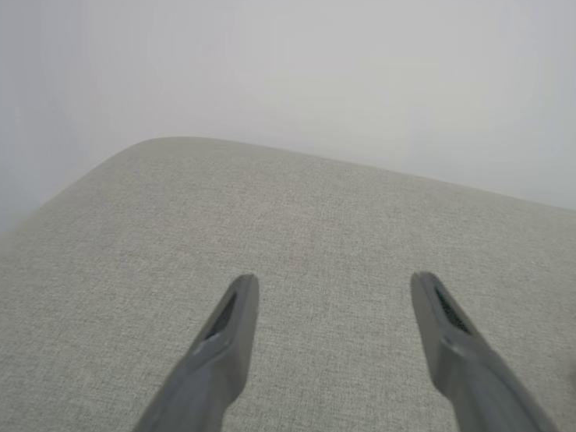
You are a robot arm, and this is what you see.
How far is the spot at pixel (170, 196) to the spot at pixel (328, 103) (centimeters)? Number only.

31.5

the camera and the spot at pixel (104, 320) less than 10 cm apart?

no

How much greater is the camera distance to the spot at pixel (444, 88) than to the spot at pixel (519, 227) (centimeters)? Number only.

18.0

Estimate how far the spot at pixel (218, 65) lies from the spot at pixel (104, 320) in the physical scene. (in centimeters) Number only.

45.1

